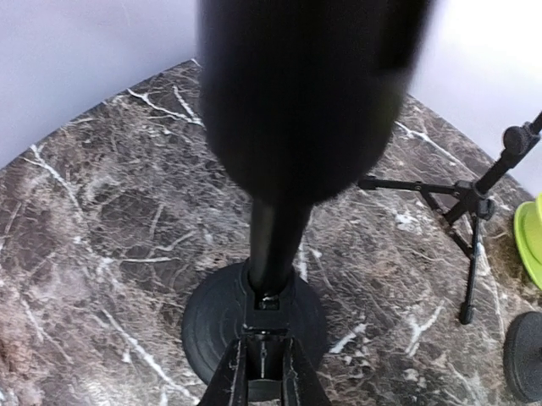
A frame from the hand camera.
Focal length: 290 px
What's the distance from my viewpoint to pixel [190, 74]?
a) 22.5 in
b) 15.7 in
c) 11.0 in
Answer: b)
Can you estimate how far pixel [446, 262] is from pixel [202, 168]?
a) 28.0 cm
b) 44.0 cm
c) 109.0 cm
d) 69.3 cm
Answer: a)
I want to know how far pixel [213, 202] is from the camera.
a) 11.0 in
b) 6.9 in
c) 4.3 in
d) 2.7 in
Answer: a)
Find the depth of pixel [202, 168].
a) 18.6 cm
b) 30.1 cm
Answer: b)
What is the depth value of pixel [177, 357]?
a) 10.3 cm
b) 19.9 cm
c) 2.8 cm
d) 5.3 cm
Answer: b)
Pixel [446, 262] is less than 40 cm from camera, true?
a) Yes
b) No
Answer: a)
